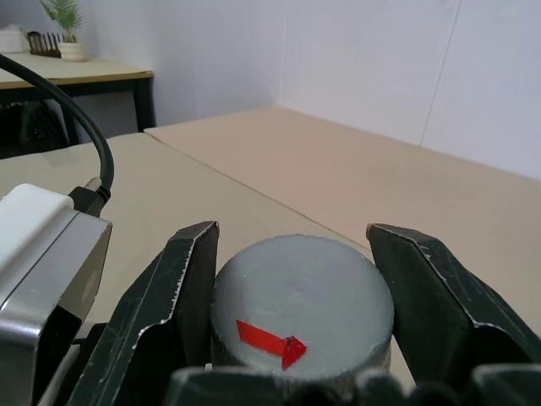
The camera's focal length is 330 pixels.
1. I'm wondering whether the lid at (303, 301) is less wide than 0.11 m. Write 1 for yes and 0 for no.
1
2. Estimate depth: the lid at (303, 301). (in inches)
About 3.0 in.
